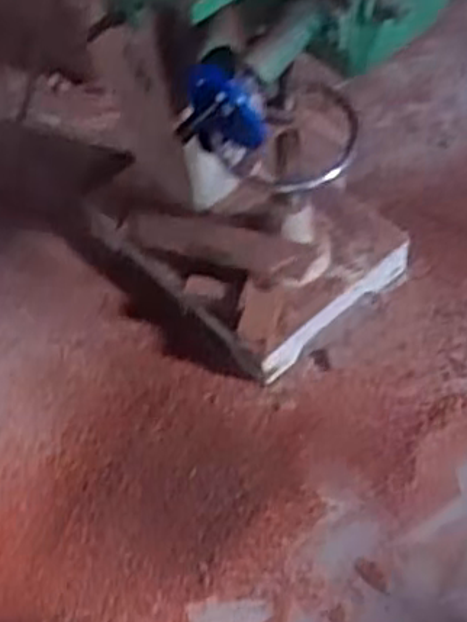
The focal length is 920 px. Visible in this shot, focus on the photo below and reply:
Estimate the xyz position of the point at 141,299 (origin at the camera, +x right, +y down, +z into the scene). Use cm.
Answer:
(-17.3, -1.8, 175.1)

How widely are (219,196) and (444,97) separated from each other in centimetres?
56.5

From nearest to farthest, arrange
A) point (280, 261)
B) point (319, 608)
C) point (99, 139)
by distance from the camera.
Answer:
point (319, 608)
point (280, 261)
point (99, 139)

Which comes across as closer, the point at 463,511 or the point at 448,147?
the point at 463,511

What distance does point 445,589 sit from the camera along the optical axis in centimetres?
138.1

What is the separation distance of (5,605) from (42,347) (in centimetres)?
47.8

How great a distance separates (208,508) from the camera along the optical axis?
4.814 ft

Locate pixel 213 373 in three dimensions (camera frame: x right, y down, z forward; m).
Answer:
(-0.034, 0.114, 1.640)

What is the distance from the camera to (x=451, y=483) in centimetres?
148.1

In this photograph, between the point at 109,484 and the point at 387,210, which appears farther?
the point at 387,210

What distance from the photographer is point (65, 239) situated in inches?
72.66

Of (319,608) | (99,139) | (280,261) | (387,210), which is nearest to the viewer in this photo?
(319,608)

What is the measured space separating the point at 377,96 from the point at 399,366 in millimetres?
633

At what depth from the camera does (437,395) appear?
1.56 metres

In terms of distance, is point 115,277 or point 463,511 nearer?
point 463,511

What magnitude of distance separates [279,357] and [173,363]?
0.21m

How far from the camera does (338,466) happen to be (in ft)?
4.92

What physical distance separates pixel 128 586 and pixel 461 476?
22.56 inches

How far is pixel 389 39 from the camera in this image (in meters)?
1.07

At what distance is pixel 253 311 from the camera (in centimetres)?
153.9

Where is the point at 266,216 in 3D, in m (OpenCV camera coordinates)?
(0.057, -0.158, 1.606)

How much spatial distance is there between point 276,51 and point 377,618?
0.84 metres

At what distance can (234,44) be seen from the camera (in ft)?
4.54
